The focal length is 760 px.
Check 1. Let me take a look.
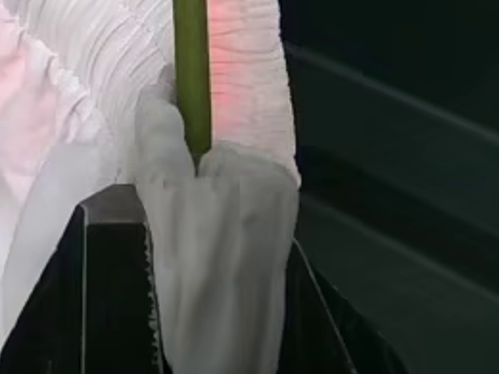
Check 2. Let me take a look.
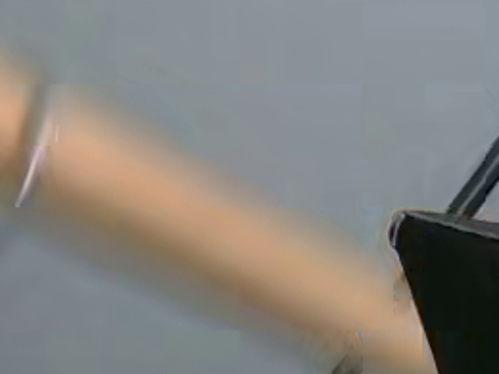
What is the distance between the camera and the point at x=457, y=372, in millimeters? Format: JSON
{"answer_mm": 98}

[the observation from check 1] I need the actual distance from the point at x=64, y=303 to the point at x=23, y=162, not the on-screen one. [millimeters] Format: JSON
{"answer_mm": 63}

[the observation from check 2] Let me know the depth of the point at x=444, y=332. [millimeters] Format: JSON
{"answer_mm": 101}

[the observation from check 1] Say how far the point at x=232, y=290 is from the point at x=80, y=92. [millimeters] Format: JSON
{"answer_mm": 56}

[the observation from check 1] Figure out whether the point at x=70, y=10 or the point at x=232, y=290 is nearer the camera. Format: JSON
{"answer": "point at x=232, y=290"}

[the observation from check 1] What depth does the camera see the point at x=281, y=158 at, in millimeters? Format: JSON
{"answer_mm": 103}

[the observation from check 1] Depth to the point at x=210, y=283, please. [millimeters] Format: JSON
{"answer_mm": 66}

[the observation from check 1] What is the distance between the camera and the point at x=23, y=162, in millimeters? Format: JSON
{"answer_mm": 123}

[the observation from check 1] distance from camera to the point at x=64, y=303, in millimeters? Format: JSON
{"answer_mm": 66}

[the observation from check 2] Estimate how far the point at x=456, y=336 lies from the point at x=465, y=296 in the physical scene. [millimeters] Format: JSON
{"answer_mm": 6}

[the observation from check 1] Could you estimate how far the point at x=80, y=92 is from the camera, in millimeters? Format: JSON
{"answer_mm": 112}

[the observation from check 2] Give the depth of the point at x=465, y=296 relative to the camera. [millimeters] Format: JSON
{"answer_mm": 97}

